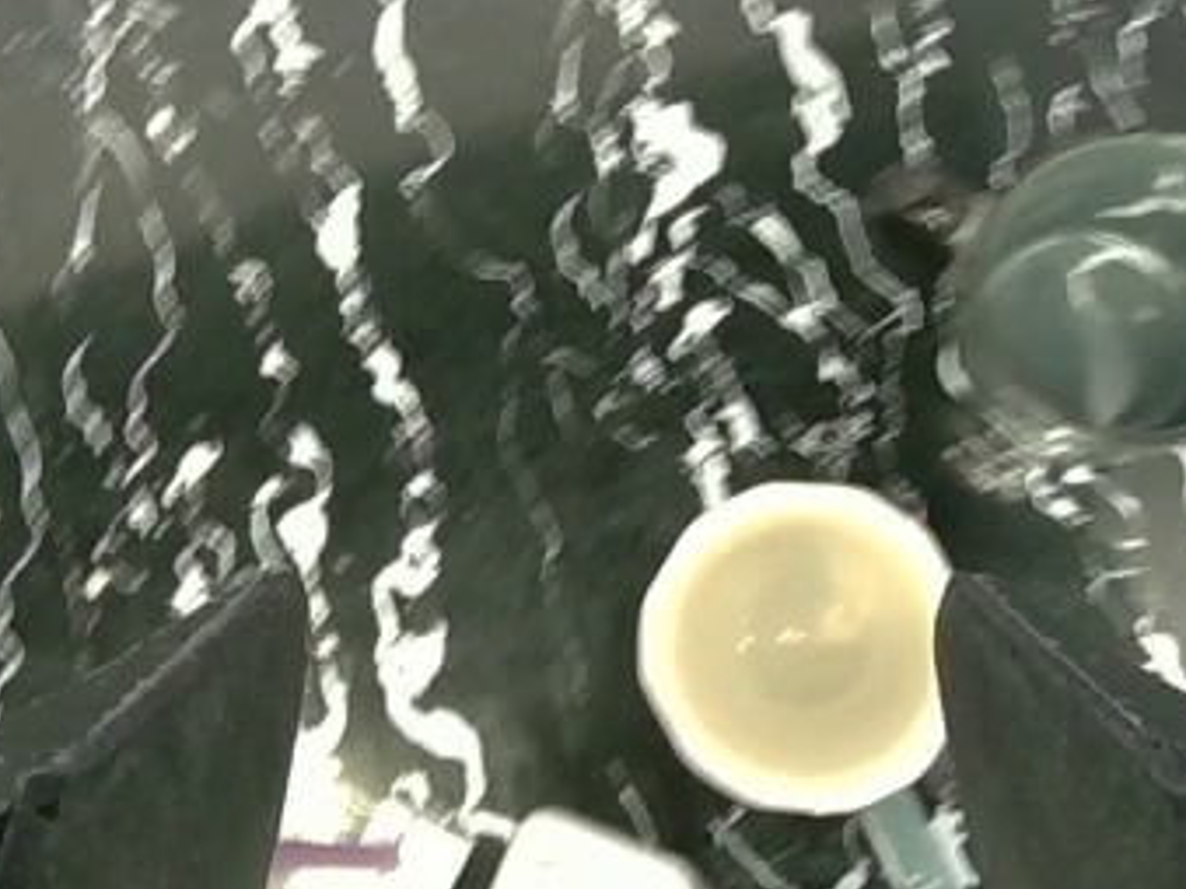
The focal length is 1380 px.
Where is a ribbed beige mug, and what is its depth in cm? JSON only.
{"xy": [785, 666], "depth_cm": 35.3}
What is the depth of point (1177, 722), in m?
0.10
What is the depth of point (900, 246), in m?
0.47
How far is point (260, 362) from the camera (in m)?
0.50
